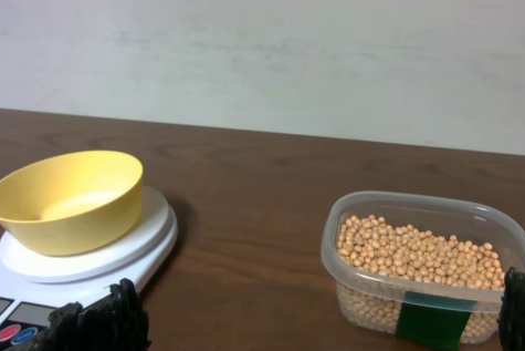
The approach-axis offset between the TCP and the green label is 123 millimetres.
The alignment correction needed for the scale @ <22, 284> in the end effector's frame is 241 millimetres left and 121 millimetres down.
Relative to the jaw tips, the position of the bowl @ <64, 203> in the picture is higher.
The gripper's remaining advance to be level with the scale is 160 millimetres.
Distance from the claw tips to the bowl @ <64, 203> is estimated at 349 millimetres.
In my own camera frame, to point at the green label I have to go down.
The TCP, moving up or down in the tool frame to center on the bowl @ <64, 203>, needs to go 85 millimetres down.
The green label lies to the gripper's right.
